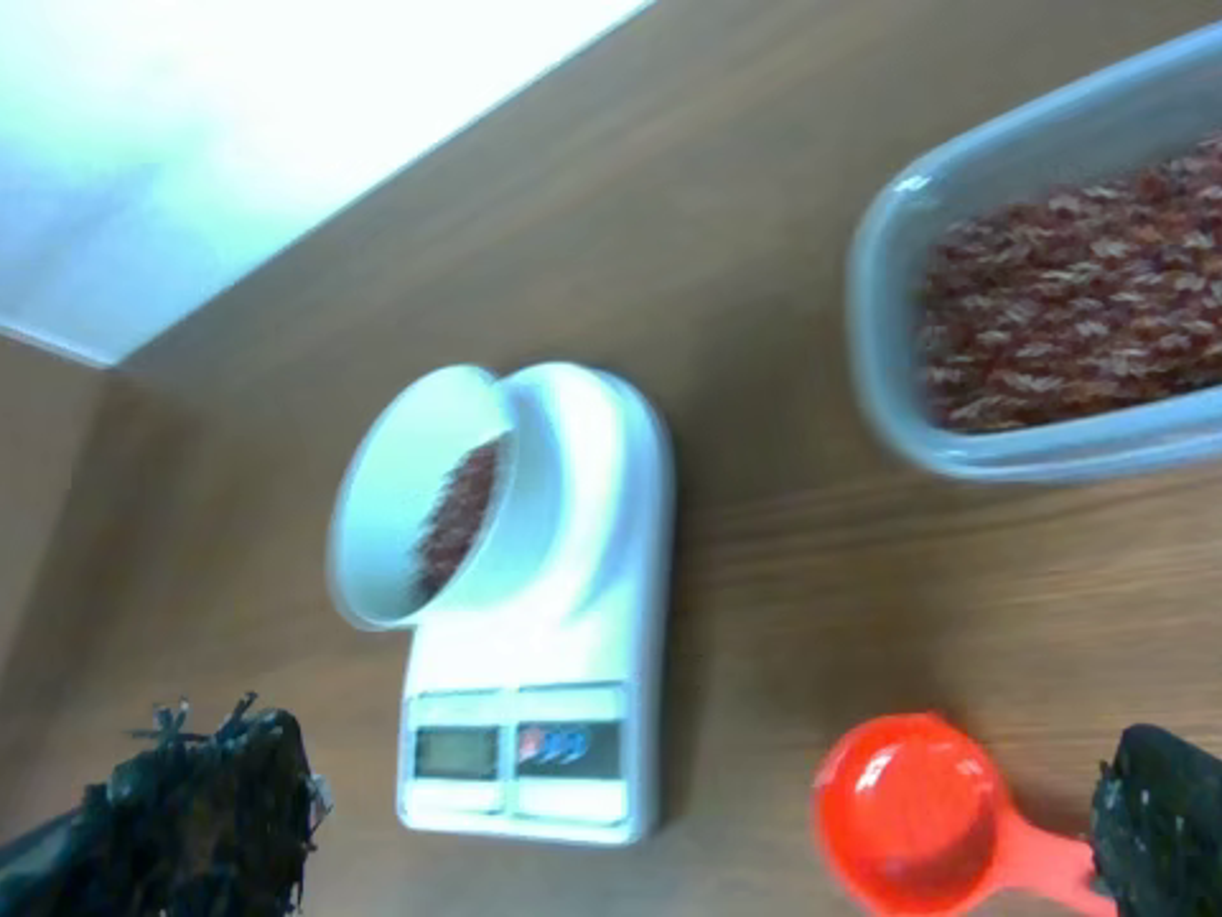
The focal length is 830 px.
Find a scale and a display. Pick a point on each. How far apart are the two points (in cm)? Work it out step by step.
Scale: pixel (533, 666), depth ≈ 37.3 cm
Display: pixel (454, 747), depth ≈ 39.2 cm
Offset across the image ≈ 6.1 cm
Depth offset = 39.2 - 37.3 = 1.9 cm
Straight-line distance = √(offset across the image² + depth offset²) = √(6.1² + 1.9²) = 6.4 cm
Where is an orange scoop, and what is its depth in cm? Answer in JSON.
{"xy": [930, 841], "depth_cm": 25.9}
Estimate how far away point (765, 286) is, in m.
0.404
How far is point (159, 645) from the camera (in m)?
0.662
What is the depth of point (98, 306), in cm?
89.3
